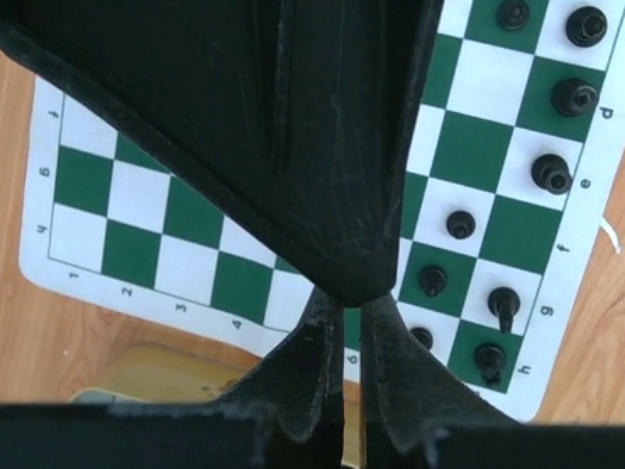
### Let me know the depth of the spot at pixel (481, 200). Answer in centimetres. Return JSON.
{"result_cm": 32.2}

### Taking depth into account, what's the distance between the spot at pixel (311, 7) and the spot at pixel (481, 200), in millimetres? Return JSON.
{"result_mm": 245}

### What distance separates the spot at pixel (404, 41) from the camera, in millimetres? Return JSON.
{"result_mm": 95}

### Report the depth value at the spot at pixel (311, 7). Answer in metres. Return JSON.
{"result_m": 0.095}

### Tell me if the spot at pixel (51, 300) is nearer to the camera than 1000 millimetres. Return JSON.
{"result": true}

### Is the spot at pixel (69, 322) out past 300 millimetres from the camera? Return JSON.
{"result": true}

